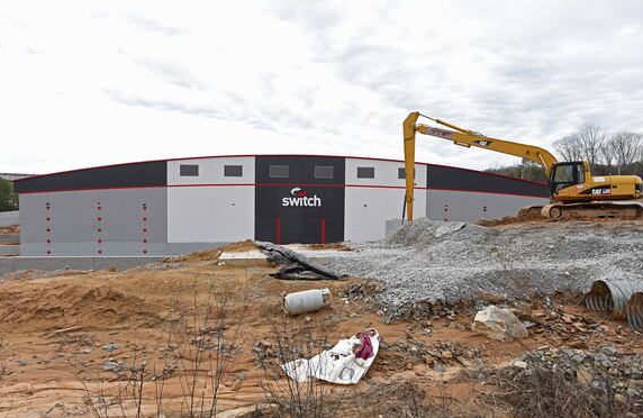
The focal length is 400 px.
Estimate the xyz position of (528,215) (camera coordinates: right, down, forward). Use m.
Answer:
(10.79, 0.32, 20.75)

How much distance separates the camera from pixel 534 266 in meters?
9.99

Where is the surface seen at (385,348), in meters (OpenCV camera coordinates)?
(0.97, 2.13, 6.06)

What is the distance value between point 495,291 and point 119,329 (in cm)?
770

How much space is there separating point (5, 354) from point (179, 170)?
65.5ft

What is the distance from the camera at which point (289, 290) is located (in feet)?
32.4

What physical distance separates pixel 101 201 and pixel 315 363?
24.5 m

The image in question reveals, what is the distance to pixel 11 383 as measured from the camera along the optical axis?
17.2 ft

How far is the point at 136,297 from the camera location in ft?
29.5

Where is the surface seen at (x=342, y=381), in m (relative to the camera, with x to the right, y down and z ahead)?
(0.26, 2.18, 5.02)

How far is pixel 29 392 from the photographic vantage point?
4904 millimetres

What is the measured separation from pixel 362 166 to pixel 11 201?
53.2 meters

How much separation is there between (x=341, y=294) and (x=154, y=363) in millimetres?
4567

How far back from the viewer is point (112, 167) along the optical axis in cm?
2516

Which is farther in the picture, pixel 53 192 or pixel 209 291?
pixel 53 192

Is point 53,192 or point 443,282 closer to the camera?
point 443,282

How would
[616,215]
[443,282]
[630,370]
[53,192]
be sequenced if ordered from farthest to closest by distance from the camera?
[53,192], [616,215], [443,282], [630,370]

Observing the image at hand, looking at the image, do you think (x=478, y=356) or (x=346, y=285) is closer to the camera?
(x=478, y=356)

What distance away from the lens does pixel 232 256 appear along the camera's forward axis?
47.4ft

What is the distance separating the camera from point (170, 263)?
15585mm

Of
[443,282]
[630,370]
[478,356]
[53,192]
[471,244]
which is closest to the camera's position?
[630,370]

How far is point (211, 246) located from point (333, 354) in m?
21.3

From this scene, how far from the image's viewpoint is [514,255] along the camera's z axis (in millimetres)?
11638
